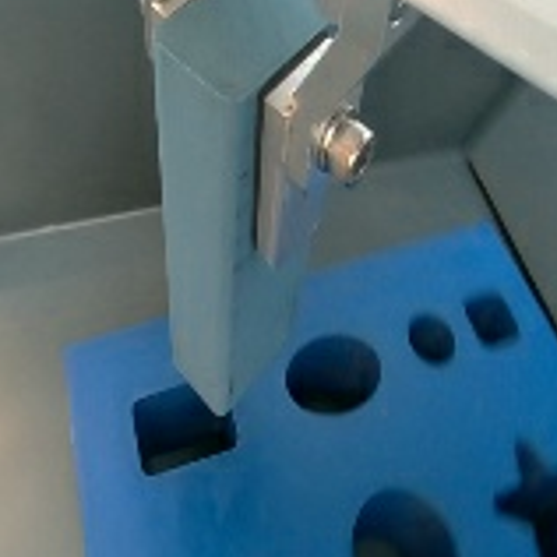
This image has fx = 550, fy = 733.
distance the surface at (x=551, y=541) and the surface at (x=534, y=283)
5.5 in

Need to know the nearer one: the surface at (x=245, y=445) or the surface at (x=534, y=283).
the surface at (x=245, y=445)

How far away from the viewer does the surface at (x=551, y=541) sit?
10.0 in

how far between the surface at (x=551, y=537) and the surface at (x=245, y=445)
5.5 in

When you look at this photo, can you tell me which of the two, the surface at (x=121, y=495) or the surface at (x=403, y=135), is positioned farther away from the camera that took it?
the surface at (x=403, y=135)

Give me the range from the camera to the surface at (x=516, y=491).
9.7 in

Tell me if the surface at (x=551, y=537) is nearer to the camera than 20 in.
yes

How far is the surface at (x=516, y=491) to the surface at (x=121, y=495)?
6.6 in

